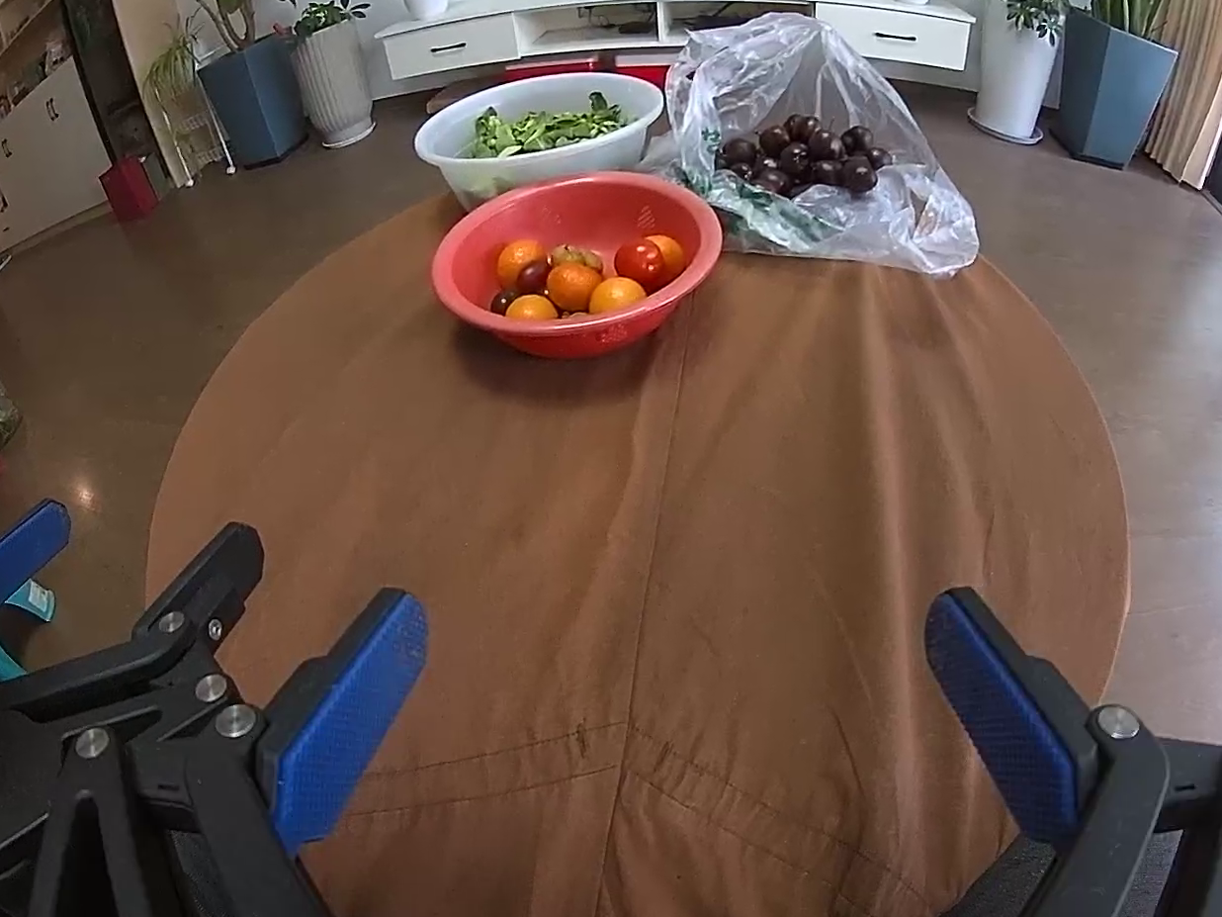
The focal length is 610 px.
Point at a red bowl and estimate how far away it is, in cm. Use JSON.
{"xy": [598, 213], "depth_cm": 45.8}
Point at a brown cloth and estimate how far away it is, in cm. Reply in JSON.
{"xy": [674, 771], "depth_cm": 22.4}
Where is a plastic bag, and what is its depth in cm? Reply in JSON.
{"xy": [768, 69], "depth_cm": 44.0}
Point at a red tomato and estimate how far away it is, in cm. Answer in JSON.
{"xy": [642, 261], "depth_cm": 38.0}
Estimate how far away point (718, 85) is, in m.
0.45
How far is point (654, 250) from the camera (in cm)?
38.1
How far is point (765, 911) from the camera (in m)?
0.18
